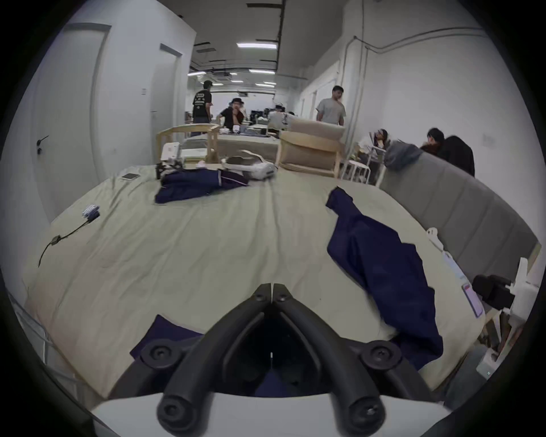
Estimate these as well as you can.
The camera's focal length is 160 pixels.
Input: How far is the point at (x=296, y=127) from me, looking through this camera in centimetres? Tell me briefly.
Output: About 104.7 centimetres from the camera.
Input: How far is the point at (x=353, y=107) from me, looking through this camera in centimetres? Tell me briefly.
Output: About 275.6 centimetres from the camera.
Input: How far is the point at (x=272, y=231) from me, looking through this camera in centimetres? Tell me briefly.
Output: About 46.5 centimetres from the camera.
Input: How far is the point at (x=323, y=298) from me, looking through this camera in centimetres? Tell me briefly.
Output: About 29.9 centimetres from the camera.
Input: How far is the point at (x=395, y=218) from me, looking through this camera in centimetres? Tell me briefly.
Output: About 65.3 centimetres from the camera.
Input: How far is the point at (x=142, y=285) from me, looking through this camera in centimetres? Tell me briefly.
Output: About 24.8 centimetres from the camera.
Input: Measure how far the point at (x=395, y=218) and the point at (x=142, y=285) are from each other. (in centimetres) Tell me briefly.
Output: My estimate is 97.5 centimetres.
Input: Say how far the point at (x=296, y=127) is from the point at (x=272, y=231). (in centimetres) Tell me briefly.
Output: Somewhere around 92.3 centimetres.
